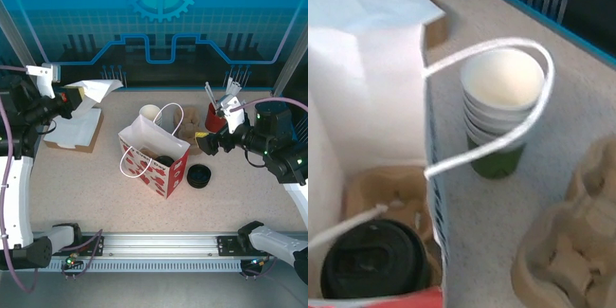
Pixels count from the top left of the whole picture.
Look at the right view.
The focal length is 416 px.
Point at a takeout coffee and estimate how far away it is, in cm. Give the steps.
Location: (376, 257)
Edge pixels: (321, 267), (425, 250)
Size in the image = sqrt((425 - 321)^2 + (267 - 250)^2) = 105 px
Physical size ≈ 8.5 cm
Depth = focal length * physical size / size in the image = 416 * 8.5 / 105 = 33.7 cm
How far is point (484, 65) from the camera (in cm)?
45.7
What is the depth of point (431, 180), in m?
0.258
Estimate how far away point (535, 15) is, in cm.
79.4
